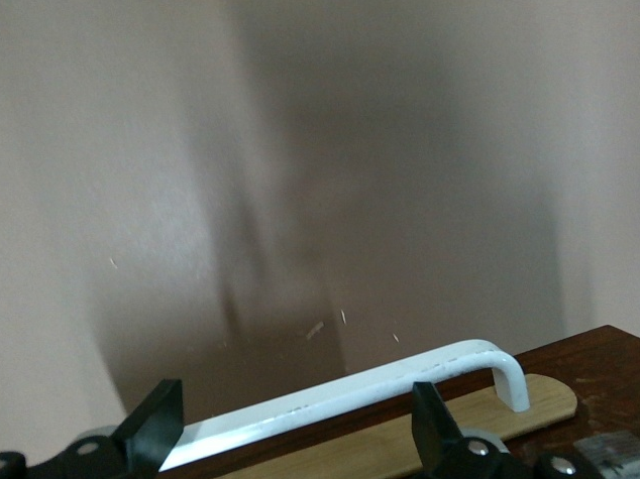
**From the viewpoint of this shot, is the surface at x=209, y=157 under 100 mm away? Return a boolean.**
False

**Which has the larger depth value, the surface at x=198, y=63 or the surface at x=525, y=236? Tell me briefly.**
That would be the surface at x=525, y=236.

**Checking: how far is the surface at x=58, y=261 from the surface at x=198, y=63? Tell me briefly.**
Around 162 mm, point to point.

**Depth of the surface at x=48, y=224 from the viewer? Tell me briefly.**
257 mm, roughly.

**What's the camera's distance to the surface at x=347, y=168? Tell me briefly.**
I'd say 279 mm.

**How far from the surface at x=209, y=157 is the surface at x=347, y=168? Tell me briefly.**
It comes to 95 mm.

